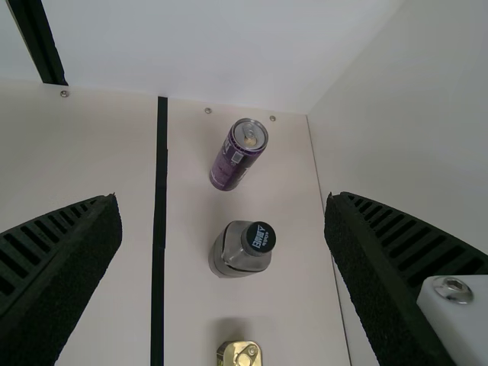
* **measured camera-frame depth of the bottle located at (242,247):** 35.7 cm
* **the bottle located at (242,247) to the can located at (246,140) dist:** 15.0 cm
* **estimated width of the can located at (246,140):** 5.2 cm
